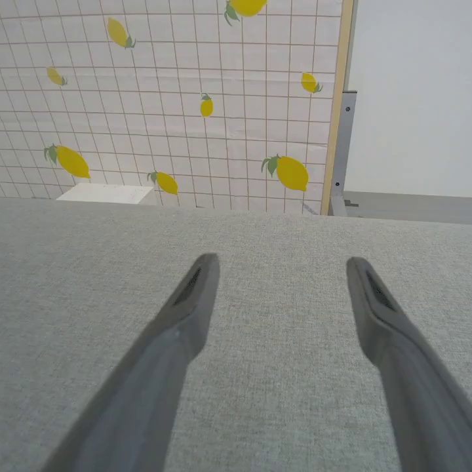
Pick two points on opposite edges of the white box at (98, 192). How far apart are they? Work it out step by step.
True span ≈ 23.8 cm
Endpoints: (66, 191), (155, 195)
Span in pixels = √((155 - 66)² + (195 - 191)²) = 89 px
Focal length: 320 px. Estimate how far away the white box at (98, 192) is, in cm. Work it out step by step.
Depth = focal length · true span / span in pixels = 320 · 23.8 / 89 = 85.6 cm
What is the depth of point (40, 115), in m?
0.778
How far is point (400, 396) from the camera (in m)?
0.067
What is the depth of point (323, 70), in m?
0.661
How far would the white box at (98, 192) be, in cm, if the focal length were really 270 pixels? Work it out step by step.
Depth = focal length · true span / span in pixels = 270 · 23.8 / 89 = 72.2 cm
